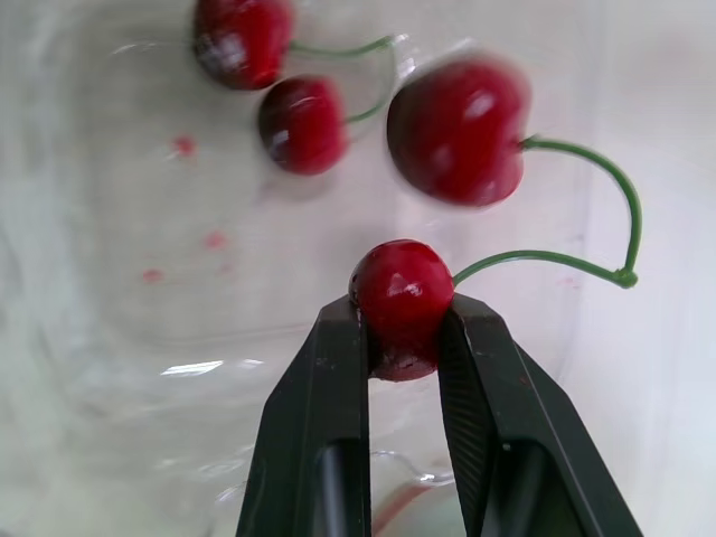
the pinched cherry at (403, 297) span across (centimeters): 1.8
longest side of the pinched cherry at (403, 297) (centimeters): 2.9
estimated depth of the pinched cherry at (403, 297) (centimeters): 8.3
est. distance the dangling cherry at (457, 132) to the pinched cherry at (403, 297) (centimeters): 3.4
